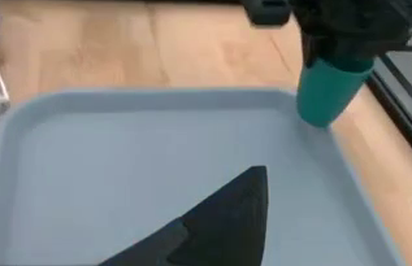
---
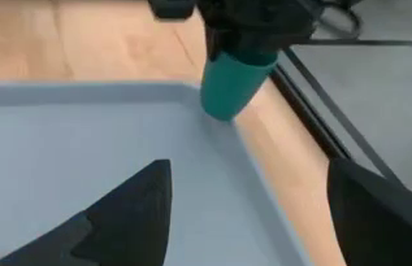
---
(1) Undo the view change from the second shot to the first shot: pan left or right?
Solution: right
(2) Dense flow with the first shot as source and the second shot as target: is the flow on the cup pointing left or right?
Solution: left
